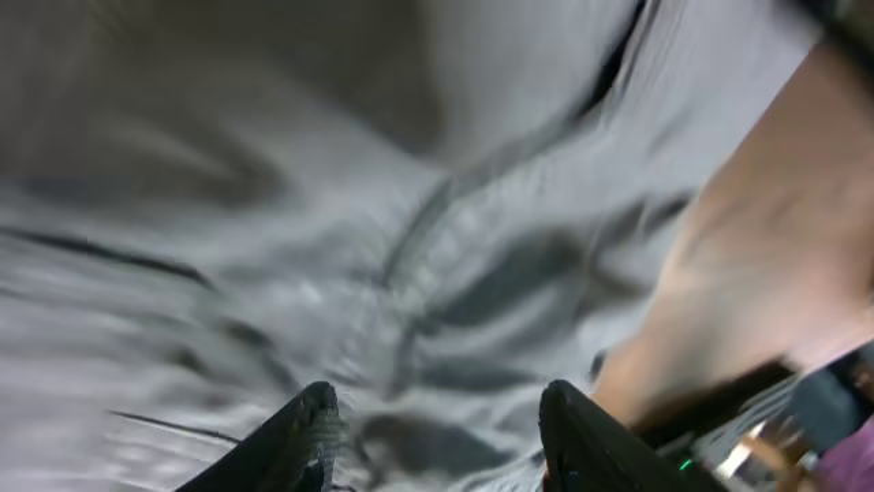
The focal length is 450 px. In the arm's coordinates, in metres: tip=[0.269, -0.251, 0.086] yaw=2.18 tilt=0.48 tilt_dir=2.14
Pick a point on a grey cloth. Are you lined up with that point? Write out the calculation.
Grey cloth: pixel (329, 196)
Going straight down, the gripper lands at: (323, 234)
Gap right in the image ≈ 0.004 m
Gap up in the image ≈ 0.014 m
Image right, in the arm's axes = (cos(yaw), sin(yaw)) = (cos(2.18), sin(2.18)) = (-0.572, 0.820)
Image up, in the arm's axes = (-sin(yaw), cos(yaw)) = (-0.820, -0.572)
Move = gap right * image right + gap up * image up = 0.004 * (-0.572, 0.820) + 0.014 * (-0.820, -0.572) = (-0.014, -0.005) m
Goal = tip + move = (0.269, -0.251) + (-0.014, -0.005) = (0.255, -0.256) m
Length of the move = sqrt((-0.014)^2 + (-0.005)^2) = 0.015 m
Lined up (within 0.02 m)? 0.015 < 0.02, so yes
